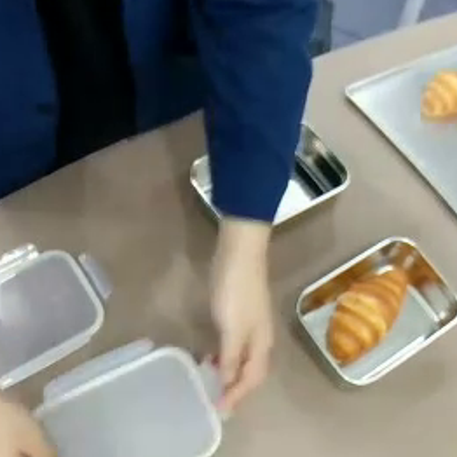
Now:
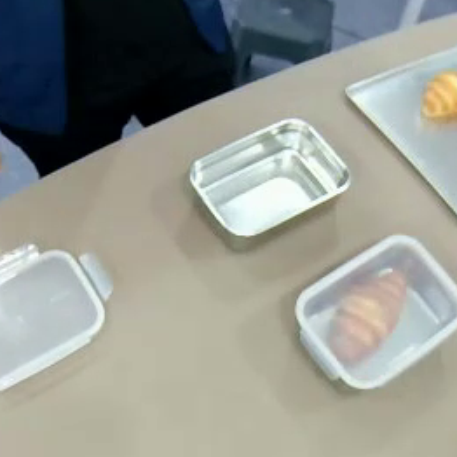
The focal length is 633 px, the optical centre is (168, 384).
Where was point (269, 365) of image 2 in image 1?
[268, 364]
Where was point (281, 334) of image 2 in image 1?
[280, 331]
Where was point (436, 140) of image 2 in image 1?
[436, 139]
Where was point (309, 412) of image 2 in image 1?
[308, 411]
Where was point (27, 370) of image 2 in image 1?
[26, 370]
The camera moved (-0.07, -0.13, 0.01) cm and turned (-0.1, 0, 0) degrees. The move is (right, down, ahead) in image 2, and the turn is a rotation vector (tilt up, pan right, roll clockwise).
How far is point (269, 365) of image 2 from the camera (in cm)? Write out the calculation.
Match in image 1: (268, 364)
Lens distortion: small
Corrected for the turn = (268, 364) rotated by (0.1, 0, 0) degrees = (268, 363)
Parallax in y = 363 - 365 = -2 px, too small to triangulate
Estimated depth ≈ 72.4 cm
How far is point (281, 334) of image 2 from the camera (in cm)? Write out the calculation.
Match in image 1: (280, 331)
Lens distortion: small
Corrected for the turn = (280, 331) rotated by (0.1, 0, 0) degrees = (280, 330)
Parallax in y = 330 - 334 = -4 px, too small to triangulate
Estimated depth ≈ 73.5 cm
